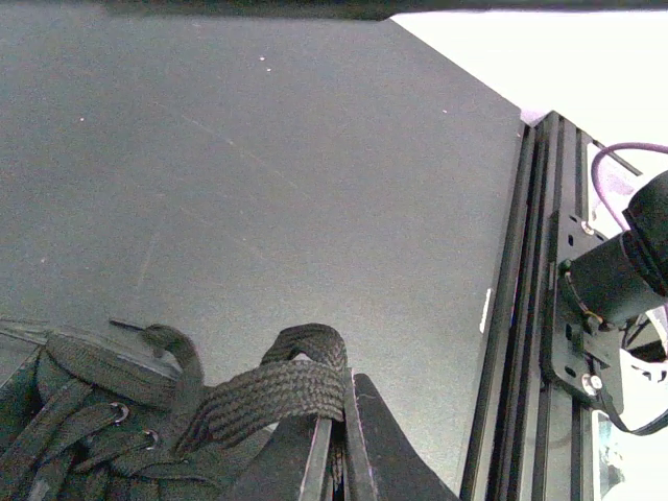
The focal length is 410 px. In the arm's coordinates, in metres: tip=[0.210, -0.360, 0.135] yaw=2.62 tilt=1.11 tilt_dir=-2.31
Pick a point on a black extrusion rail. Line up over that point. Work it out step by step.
Black extrusion rail: pixel (543, 314)
Spot straight below the gripper: (231, 467)
Error right in the picture ≈ 0.231 m
Error up in the picture ≈ 0.124 m
Picture right, in the arm's axes = (cos(yaw), sin(yaw)) = (cos(2.62), sin(2.62)) = (-0.867, 0.498)
Picture up, in the arm's axes = (-sin(yaw), cos(yaw)) = (-0.498, -0.867)
Move = error right × picture right + error up × picture up = 0.231 × (-0.867, 0.498) + 0.124 × (-0.498, -0.867) = (-0.262, 0.008) m
New position = tip + move = (0.210, -0.360) + (-0.262, 0.008) = (-0.052, -0.352) m
Distance to move = √((-0.262)² + 0.008²) = 0.262 m
Lined up before moving (within 0.02 m)? 0.262 ≥ 0.02, so no
